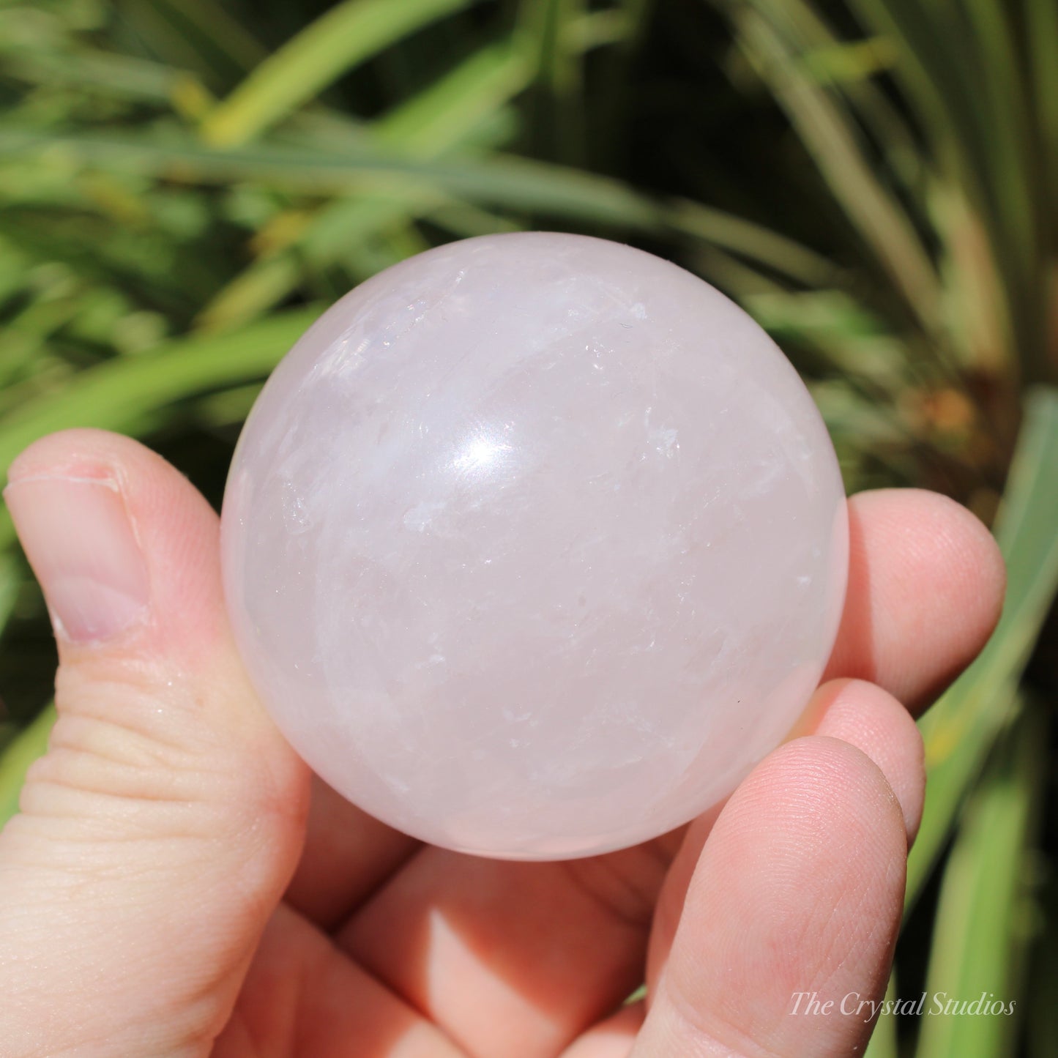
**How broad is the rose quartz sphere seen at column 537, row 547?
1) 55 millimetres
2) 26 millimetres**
1

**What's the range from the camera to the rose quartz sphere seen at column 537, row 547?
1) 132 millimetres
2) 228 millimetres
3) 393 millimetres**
1

